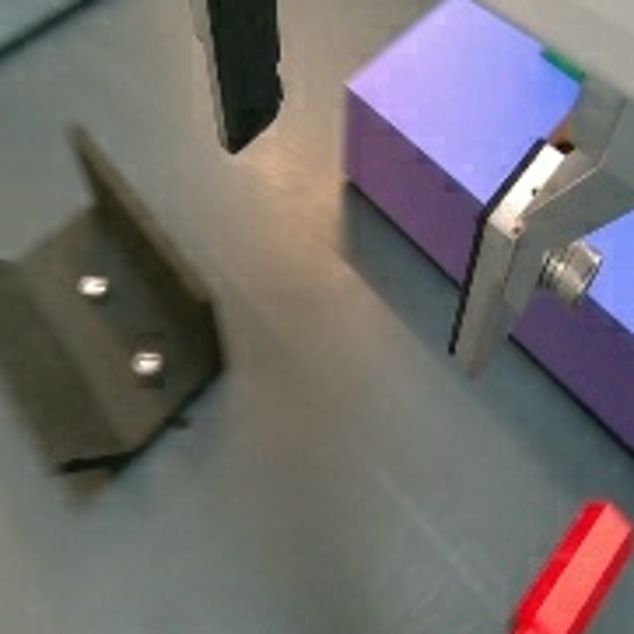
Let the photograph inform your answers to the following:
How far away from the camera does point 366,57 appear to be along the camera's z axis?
0.401 meters

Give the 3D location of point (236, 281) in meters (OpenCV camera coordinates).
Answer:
(-0.045, -0.015, 0.310)

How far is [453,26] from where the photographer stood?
32.8 cm

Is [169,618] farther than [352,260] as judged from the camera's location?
No

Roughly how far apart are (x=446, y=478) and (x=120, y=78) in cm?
30.1

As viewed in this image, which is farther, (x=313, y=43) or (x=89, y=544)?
(x=313, y=43)

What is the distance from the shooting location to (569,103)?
0.299 m

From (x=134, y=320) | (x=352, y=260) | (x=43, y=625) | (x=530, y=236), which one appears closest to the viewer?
(x=530, y=236)

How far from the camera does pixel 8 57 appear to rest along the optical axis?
396 millimetres

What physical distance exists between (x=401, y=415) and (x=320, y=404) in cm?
4.1

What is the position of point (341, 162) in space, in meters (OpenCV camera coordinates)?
(0.016, -0.074, 0.353)

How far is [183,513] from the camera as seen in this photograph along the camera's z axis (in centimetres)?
25.2

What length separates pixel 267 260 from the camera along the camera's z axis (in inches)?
12.50

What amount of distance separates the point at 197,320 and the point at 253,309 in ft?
0.161

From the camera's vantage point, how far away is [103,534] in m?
0.247

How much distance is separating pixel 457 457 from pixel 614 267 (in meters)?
0.098

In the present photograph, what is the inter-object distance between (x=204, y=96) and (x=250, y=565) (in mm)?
246

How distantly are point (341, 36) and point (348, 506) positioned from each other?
0.274 m

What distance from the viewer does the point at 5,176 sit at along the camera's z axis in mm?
345

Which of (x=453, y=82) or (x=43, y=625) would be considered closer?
(x=43, y=625)

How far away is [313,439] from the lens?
269 mm

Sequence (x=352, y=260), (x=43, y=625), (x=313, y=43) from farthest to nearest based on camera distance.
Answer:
(x=313, y=43)
(x=352, y=260)
(x=43, y=625)

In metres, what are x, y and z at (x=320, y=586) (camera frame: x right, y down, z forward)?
(0.002, 0.089, 0.238)
